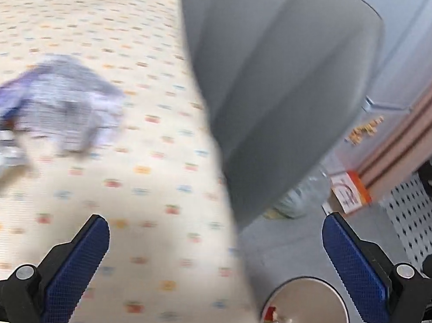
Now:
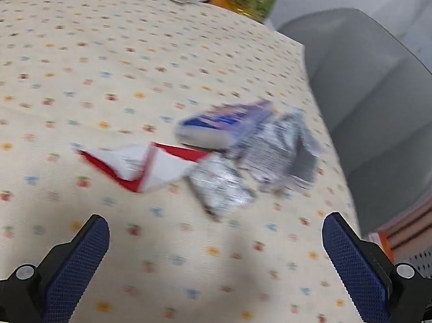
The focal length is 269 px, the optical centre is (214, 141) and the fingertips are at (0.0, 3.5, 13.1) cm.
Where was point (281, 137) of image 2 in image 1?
[50, 93]
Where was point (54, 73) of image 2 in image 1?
out of view
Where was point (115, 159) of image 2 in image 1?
out of view
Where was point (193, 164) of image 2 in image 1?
out of view
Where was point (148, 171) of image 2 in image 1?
out of view
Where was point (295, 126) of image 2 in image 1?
[60, 75]
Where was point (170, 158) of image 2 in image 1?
out of view
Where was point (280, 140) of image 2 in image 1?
[50, 96]
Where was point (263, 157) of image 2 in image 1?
[43, 118]
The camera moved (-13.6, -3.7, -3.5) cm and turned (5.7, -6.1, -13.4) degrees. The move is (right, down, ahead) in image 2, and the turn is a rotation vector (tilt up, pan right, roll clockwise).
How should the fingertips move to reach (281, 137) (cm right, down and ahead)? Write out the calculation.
In image 1: (50, 93)
Lens distortion: too large to triangulate
Depth ≈ 20.0 cm
Right of the camera = (x − centre x) × depth ÷ focal length = (281 − 214) × 20.0 ÷ 269 = 5.0 cm
Down from the camera = (y − centre y) × depth ÷ focal length = (137 − 141) × 20.0 ÷ 269 = -0.3 cm
From the fingertips = (right, down, depth) − fingertips = (5.0, -0.3, 20.0) − (0.0, 3.5, 13.1) = (5.0, -3.8, 6.9) cm
If I closed now, would that point be between the fingertips? no
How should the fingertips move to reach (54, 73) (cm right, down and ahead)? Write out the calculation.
In image 1: out of view, so can't triangulate
Depth ≈ 20.7 cm
Right of the camera ≈ -14.4 cm
Down from the camera ≈ -6.2 cm
From the fingertips = (right, down, depth) − fingertips = (-14.4, -6.2, 20.7) − (0.0, 3.5, 13.1) = (-14.4, -9.7, 7.6) cm
If I closed now, would that point be between the fingertips? no
